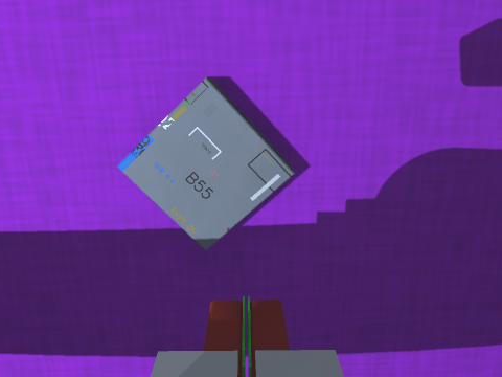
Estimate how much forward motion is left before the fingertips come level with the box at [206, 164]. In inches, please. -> About 4.0 in.
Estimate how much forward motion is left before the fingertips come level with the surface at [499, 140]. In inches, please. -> About 5.0 in.
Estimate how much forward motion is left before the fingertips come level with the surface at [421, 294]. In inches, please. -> About 5.1 in.
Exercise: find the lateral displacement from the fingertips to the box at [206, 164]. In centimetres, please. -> Left by 2.2 cm.
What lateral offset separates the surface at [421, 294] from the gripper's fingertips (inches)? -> Right by 4.8 in.
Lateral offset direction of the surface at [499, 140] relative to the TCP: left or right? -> Right.
